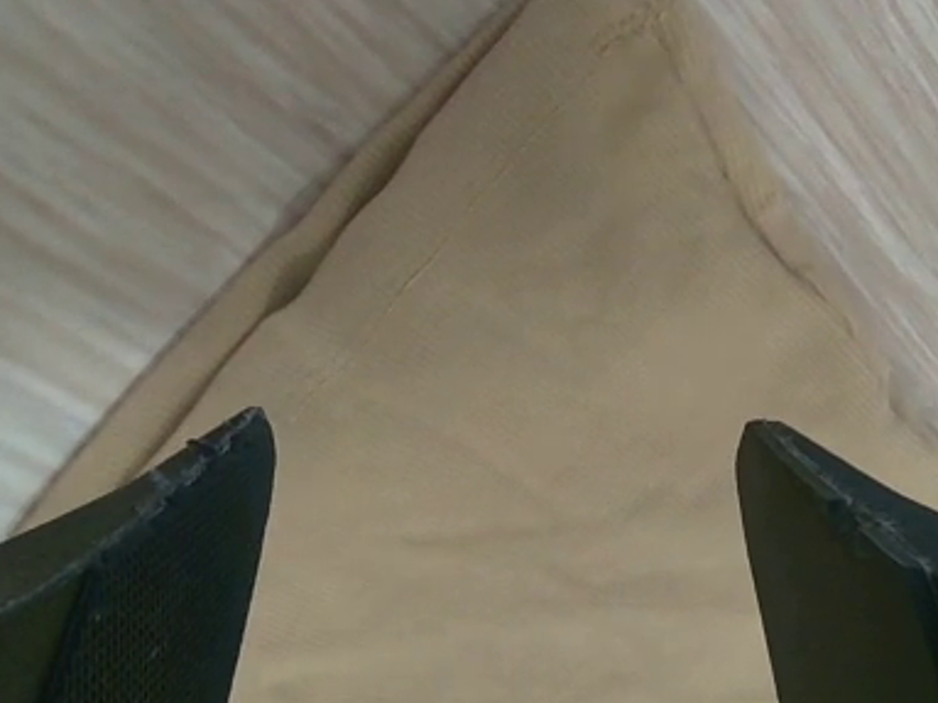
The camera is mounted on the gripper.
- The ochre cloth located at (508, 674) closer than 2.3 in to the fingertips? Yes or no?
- no
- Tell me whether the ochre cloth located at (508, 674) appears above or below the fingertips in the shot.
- below
